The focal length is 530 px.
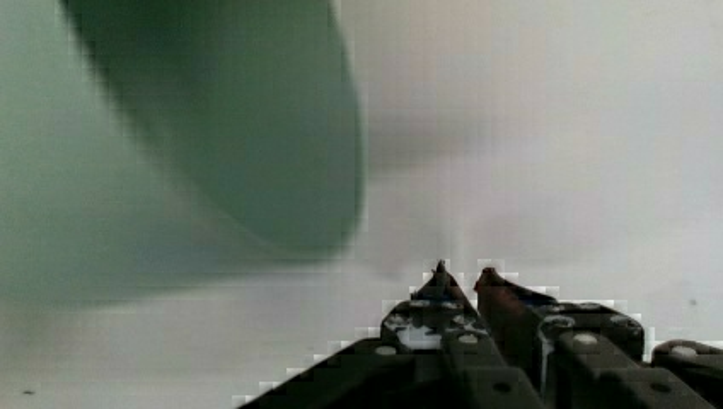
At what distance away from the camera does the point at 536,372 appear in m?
0.130

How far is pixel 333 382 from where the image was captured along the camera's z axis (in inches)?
3.80

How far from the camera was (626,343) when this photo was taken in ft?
0.395

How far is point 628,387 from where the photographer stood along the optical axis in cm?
8.6

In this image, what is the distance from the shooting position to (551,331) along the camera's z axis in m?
0.124

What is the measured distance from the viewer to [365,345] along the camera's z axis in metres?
0.109

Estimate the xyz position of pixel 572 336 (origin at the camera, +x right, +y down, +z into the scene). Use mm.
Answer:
(45, 31, 118)

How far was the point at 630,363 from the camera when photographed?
0.101m

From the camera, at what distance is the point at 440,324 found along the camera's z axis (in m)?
0.126

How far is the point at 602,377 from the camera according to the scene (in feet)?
0.321

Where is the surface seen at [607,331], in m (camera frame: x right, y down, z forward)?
(0.055, 0.031, 0.123)
